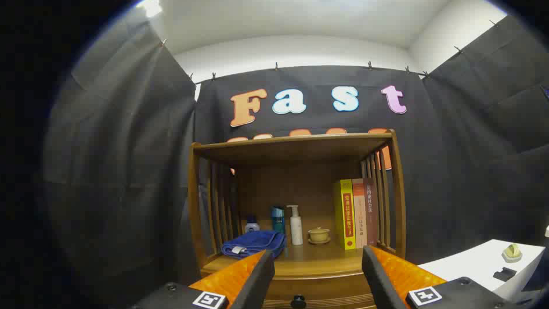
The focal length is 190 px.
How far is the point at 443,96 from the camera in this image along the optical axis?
3.627 ft

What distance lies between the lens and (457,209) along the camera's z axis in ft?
2.687

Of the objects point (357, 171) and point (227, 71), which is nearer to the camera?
point (357, 171)

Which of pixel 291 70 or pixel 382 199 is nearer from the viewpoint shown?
pixel 382 199

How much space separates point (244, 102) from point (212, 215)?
1.087 m

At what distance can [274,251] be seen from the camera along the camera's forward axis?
1.738 feet

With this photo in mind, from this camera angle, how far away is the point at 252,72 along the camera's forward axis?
1.587m

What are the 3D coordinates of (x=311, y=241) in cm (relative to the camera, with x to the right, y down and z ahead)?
(13.6, 39.3, 66.9)

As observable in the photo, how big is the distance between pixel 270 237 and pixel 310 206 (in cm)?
26.2

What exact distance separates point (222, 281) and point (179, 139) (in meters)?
1.316

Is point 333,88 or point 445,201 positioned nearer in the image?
point 445,201

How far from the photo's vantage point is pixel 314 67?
59.52 inches

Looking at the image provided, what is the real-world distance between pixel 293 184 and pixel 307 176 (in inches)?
2.91

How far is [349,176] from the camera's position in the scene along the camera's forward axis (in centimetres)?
77.9

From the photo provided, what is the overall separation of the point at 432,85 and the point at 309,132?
1.382m

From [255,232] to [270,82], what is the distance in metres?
1.321

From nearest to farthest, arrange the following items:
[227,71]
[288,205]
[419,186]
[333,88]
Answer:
[288,205], [419,186], [333,88], [227,71]

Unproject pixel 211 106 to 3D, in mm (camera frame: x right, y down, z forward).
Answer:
(-537, -464, 1481)

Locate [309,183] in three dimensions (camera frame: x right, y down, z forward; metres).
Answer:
(0.148, 0.145, 0.802)

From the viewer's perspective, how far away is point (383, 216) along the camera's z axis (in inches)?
20.42

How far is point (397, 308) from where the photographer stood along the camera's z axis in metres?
0.043

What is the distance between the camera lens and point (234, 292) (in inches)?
3.05

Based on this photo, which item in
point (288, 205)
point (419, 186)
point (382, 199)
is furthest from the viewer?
point (419, 186)
